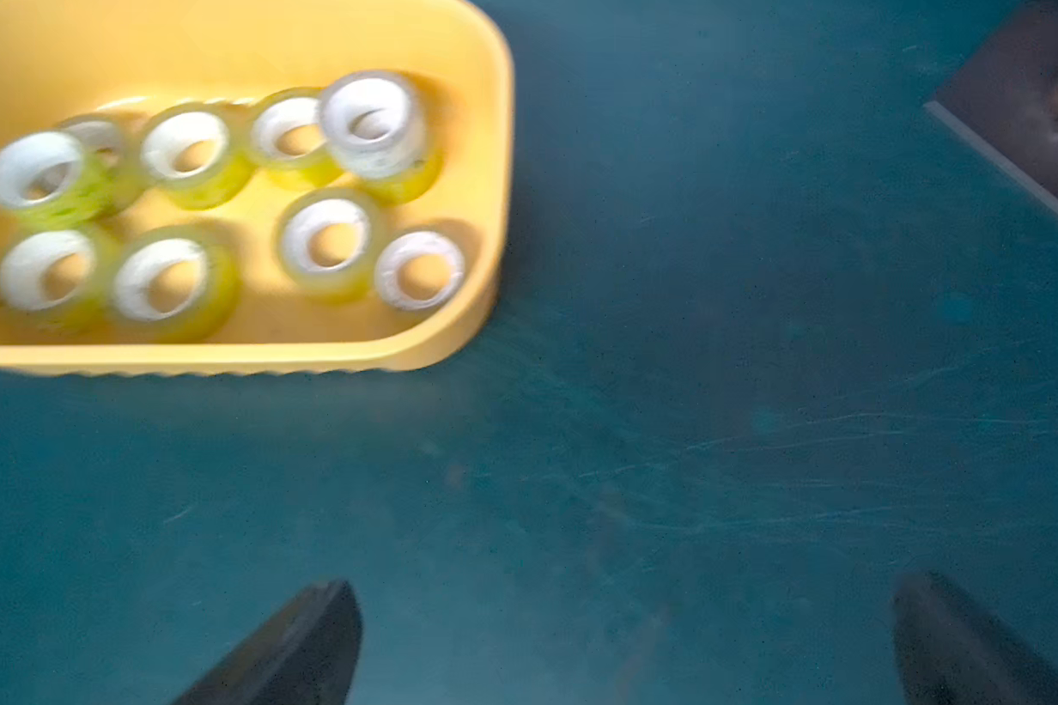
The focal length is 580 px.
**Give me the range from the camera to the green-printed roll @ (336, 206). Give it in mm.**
281

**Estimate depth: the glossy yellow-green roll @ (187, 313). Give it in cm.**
25.2

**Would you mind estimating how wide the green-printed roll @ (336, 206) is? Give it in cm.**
4.9

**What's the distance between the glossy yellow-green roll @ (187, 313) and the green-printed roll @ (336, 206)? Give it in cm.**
7.6

